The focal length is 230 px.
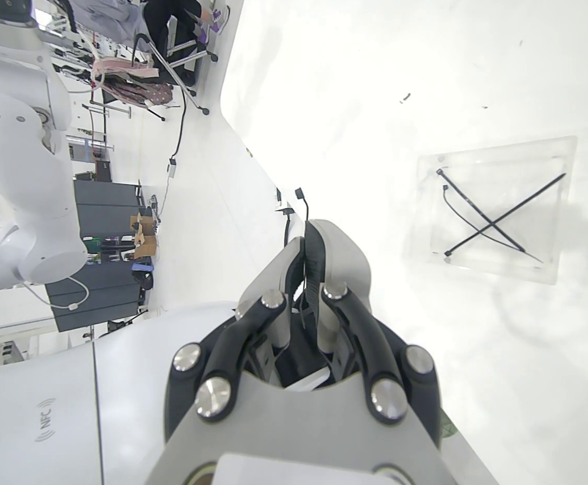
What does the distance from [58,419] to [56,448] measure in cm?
2.6

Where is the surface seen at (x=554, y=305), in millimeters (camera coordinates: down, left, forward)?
(47, -195, 166)

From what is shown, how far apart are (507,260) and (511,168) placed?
0.249 ft

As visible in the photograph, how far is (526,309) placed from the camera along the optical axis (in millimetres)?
178

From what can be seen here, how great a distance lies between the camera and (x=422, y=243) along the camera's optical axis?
0.235 meters

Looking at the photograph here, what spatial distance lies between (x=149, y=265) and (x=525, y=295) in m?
4.689

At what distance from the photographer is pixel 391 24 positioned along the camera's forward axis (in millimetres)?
244

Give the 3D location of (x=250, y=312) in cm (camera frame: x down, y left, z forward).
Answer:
(2.4, 1.5, 8.3)

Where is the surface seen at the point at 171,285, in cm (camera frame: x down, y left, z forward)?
(61.7, 178.0, 350.5)

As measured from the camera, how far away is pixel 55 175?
36.7 cm

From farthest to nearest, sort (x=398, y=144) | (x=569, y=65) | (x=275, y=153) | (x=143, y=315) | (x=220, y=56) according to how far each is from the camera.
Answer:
(x=143, y=315)
(x=220, y=56)
(x=275, y=153)
(x=398, y=144)
(x=569, y=65)

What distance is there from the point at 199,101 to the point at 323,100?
2760 millimetres

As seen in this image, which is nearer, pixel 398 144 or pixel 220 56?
pixel 398 144

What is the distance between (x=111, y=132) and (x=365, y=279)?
6080mm

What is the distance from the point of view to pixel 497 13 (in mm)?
177

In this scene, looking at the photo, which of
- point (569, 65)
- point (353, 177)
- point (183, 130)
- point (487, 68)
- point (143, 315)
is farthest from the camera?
point (143, 315)

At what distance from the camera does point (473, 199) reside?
19.9 centimetres

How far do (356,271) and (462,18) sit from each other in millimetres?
267

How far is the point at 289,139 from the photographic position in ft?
1.270

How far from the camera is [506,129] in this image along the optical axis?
0.179 metres

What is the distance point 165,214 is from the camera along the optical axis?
379.5cm

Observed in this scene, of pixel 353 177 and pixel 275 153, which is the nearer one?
pixel 353 177

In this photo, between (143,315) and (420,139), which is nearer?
(420,139)
